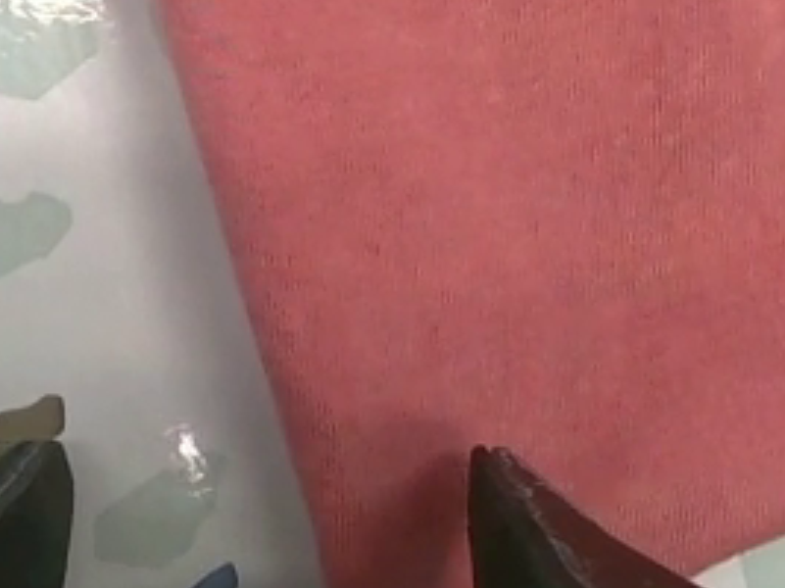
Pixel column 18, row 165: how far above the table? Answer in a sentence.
Pixel column 18, row 165 is 0.000 m above the table.
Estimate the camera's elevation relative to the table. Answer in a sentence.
The camera is 0.155 m above the table.
